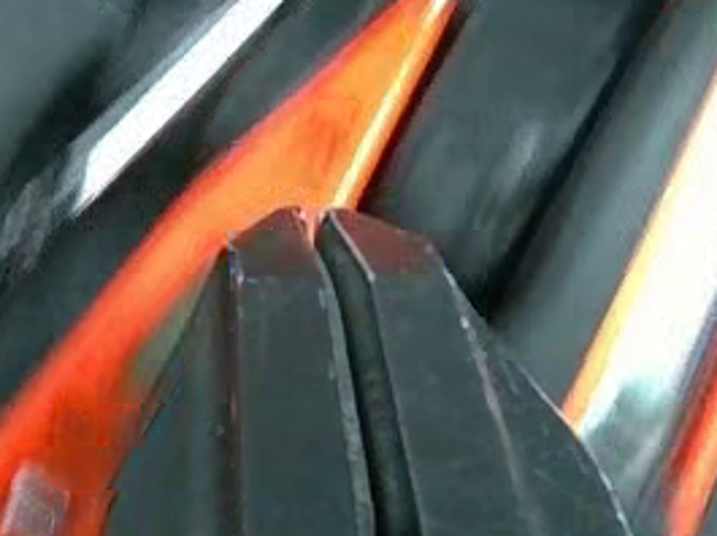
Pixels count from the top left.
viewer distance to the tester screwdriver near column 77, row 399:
10.2cm
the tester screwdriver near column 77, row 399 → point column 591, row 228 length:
5.7cm
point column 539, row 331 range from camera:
11.2cm
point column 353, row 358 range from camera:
7.2cm
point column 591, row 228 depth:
11.9cm
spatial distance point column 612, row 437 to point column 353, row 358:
4.3cm
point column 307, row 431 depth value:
6.4cm
